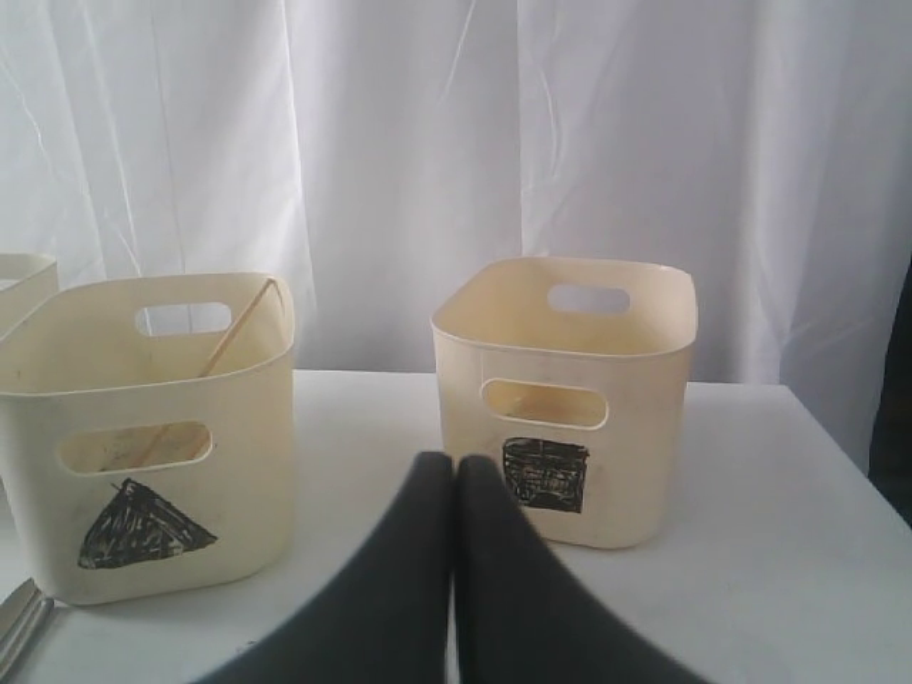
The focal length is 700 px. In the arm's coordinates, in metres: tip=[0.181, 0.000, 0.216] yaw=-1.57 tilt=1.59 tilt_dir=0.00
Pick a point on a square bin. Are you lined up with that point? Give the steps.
Square bin: at (570, 386)
Where the gripper would land if lowered vertically: below the image
Offset right in the image ≈ 0.068 m
Offset up in the image ≈ 0.291 m
Image right, in the arm's axes = (cos(yaw), sin(yaw)) = (cos(-1.57), sin(-1.57)) = (0.001, -1.000)
Image up, in the arm's axes = (-sin(yaw), cos(yaw)) = (1.000, 0.001)
Move = offset right · image right + offset up · image up = 0.068 · (0.001, -1.000) + 0.291 · (1.000, 0.001) = (0.291, -0.068) m
Target = tip + move = (0.181, 0.000) + (0.291, -0.068) = (0.472, -0.068) m
Distance to move = √(0.291² + (-0.068)²) = 0.299 m
Lined up (within 0.02 m)? 0.299 ≥ 0.02, so no
